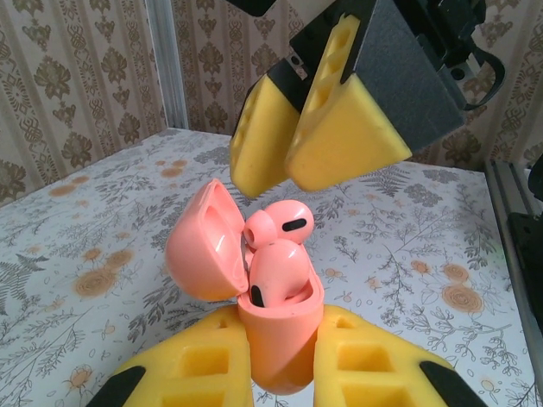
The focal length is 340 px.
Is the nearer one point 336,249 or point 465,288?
point 465,288

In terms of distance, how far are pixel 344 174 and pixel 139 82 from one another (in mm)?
789

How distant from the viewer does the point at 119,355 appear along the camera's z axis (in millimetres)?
300

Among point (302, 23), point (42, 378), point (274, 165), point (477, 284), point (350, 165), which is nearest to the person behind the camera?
point (350, 165)

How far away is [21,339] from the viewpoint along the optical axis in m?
0.32

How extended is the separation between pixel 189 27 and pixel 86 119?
316 millimetres

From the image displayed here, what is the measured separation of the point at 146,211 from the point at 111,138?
32.3 cm

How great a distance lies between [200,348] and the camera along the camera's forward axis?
0.07 metres

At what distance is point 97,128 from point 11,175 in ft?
0.63

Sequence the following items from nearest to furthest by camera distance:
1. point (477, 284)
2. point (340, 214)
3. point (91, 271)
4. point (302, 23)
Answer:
1. point (477, 284)
2. point (91, 271)
3. point (340, 214)
4. point (302, 23)

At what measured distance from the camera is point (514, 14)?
20.86 inches

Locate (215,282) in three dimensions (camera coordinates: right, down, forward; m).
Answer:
(-0.013, 0.018, 0.079)

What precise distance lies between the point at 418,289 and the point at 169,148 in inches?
22.40

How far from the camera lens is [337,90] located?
0.356ft

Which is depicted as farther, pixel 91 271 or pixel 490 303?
pixel 91 271

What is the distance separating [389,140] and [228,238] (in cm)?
6.3

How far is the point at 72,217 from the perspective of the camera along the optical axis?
497 millimetres

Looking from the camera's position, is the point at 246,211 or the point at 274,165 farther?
the point at 246,211

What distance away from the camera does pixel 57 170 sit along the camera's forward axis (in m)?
0.64

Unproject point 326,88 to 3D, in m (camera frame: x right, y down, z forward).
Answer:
(0.019, -0.040, 0.116)

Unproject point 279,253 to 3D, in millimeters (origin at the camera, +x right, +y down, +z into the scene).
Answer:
(2, 12, 82)

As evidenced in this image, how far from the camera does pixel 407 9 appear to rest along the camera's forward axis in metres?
0.13

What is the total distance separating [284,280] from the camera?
0.08m
